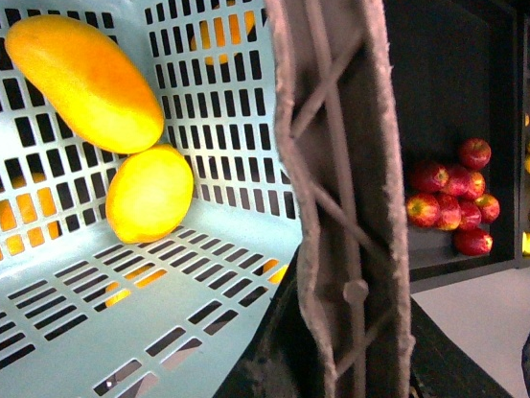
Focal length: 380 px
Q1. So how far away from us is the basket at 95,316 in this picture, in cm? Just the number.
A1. 23

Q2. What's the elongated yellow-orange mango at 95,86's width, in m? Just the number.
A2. 0.06

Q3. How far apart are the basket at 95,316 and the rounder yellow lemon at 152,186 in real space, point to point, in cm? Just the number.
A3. 9

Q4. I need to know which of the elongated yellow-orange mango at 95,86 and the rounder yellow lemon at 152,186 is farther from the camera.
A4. rounder yellow lemon

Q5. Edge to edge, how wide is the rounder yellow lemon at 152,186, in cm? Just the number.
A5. 7

